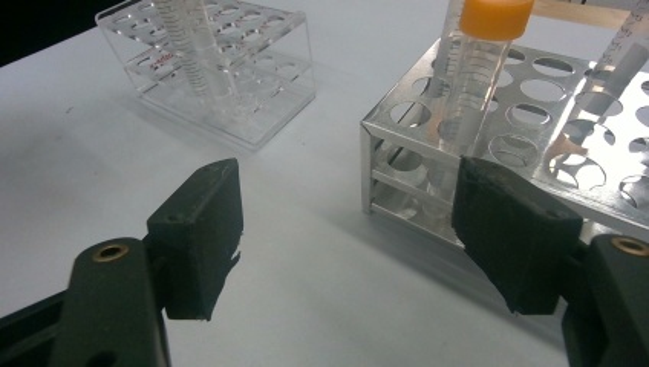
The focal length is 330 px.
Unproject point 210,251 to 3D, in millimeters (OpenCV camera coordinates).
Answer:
(-26, 16, 77)

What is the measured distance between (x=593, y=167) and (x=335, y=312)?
0.130 meters

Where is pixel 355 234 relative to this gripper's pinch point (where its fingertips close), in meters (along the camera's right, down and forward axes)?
(0.010, 0.025, 0.090)

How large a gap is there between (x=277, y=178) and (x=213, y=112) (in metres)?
0.084

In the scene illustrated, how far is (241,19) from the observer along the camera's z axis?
247 mm

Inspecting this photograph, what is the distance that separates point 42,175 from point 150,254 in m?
0.264

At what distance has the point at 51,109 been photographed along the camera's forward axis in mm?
316

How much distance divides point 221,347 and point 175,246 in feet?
0.400

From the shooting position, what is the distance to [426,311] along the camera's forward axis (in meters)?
0.170

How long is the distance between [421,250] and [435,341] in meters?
0.050

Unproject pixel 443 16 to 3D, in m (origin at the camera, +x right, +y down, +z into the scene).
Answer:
(0.133, -0.186, 0.368)

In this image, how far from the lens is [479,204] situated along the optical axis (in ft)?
0.289

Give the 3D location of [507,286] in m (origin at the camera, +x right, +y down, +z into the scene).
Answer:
(0.044, 0.025, 0.079)

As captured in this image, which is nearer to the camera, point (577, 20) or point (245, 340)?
point (245, 340)

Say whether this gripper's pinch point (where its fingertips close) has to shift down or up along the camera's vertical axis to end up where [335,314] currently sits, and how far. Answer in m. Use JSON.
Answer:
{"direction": "down", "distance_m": 0.062}

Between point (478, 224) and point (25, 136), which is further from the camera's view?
point (25, 136)

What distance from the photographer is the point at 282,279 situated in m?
0.188

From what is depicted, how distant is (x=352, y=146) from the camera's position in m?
0.251

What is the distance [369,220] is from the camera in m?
0.207

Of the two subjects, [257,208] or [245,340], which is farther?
[257,208]

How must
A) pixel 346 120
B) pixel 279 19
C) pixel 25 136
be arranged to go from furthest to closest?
pixel 25 136 → pixel 346 120 → pixel 279 19

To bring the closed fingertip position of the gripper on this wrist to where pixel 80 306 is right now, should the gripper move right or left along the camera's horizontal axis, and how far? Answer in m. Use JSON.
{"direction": "left", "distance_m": 0.049}

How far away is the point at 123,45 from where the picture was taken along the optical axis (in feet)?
1.210

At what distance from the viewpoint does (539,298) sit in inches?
2.92

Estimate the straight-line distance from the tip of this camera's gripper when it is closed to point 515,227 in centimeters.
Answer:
5.1

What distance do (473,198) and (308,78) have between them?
239 mm

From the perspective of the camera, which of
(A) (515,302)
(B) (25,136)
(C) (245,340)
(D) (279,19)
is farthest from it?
(B) (25,136)
